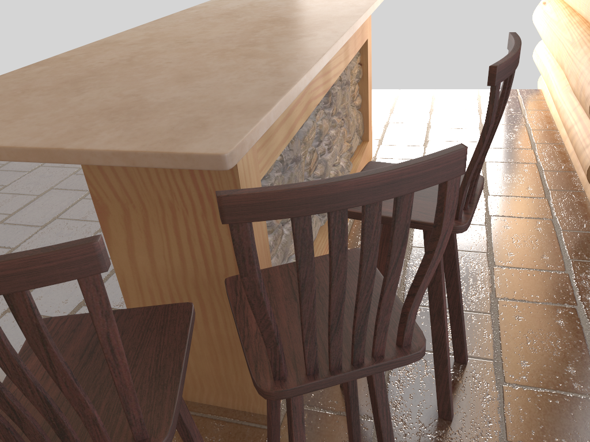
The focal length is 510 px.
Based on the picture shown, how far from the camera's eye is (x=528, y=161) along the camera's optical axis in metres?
3.78

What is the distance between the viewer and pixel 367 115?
3737 millimetres

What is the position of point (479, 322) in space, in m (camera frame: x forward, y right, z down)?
(2.35, 0.85, 0.47)

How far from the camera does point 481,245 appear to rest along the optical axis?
2.89 meters

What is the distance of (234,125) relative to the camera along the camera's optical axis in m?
1.19

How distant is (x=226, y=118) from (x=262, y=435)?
126cm

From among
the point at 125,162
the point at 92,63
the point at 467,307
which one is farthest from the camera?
the point at 467,307

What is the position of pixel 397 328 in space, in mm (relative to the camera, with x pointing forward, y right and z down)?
(1136, 229, 240)

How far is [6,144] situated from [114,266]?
2.29ft

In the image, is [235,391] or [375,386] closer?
[375,386]

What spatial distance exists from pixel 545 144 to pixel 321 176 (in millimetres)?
2295

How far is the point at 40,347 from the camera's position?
28.5 inches

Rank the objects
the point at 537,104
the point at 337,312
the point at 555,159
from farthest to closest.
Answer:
the point at 537,104 > the point at 555,159 > the point at 337,312

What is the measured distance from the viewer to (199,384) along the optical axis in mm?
2020

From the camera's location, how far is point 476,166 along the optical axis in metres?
1.40

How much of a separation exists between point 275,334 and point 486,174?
3093 mm

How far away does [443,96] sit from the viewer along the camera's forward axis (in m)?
5.25

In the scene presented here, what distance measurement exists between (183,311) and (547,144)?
12.0ft

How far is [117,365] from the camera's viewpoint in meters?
0.78

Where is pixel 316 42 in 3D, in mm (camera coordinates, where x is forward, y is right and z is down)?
(1939, 82, -677)

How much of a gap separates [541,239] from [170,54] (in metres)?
2.22

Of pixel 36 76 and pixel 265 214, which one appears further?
pixel 36 76

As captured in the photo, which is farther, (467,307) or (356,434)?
(467,307)
